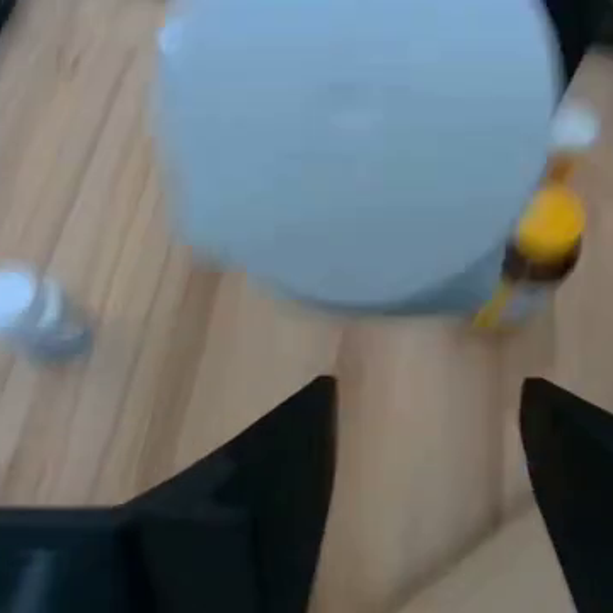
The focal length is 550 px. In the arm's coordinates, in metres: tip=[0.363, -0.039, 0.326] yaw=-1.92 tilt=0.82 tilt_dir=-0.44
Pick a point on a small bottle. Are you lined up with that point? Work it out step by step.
Small bottle: at (26, 314)
Where the gripper would land if it went straight down: (437, 407)
Gap right in the image ≈ -0.233 m
Gap up in the image ≈ 0.132 m
Image right, in the arm's axes = (cos(yaw), sin(yaw)) = (cos(-1.92), sin(-1.92)) = (-0.342, -0.940)
Image up, in the arm's axes = (-sin(yaw), cos(yaw)) = (0.940, -0.342)
Move = gap right × image right + gap up × image up = -0.233 × (-0.342, -0.940) + 0.132 × (0.940, -0.342) = (0.204, 0.174) m
New position = tip + move = (0.363, -0.039) + (0.204, 0.174) = (0.567, 0.135) m
Distance to move = √(0.204² + 0.174²) = 0.268 m
Lined up (within 0.02 m)? 0.268 ≥ 0.02, so no
